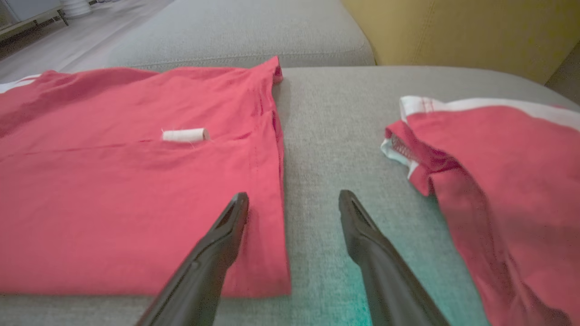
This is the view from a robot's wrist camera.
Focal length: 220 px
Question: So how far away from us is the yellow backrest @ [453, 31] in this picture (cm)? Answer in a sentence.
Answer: The yellow backrest @ [453, 31] is at a depth of 32.5 cm.

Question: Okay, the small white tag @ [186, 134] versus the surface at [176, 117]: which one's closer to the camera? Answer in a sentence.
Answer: Depth-wise, of the small white tag @ [186, 134] and the surface at [176, 117], the nearer is the small white tag @ [186, 134].

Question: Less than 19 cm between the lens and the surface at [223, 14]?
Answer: no

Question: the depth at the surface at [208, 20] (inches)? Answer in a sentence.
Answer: The camera sees the surface at [208, 20] at a depth of 17.8 in.

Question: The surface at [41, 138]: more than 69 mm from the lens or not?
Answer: yes

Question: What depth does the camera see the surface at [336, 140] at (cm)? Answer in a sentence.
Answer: The depth of the surface at [336, 140] is 15.8 cm.

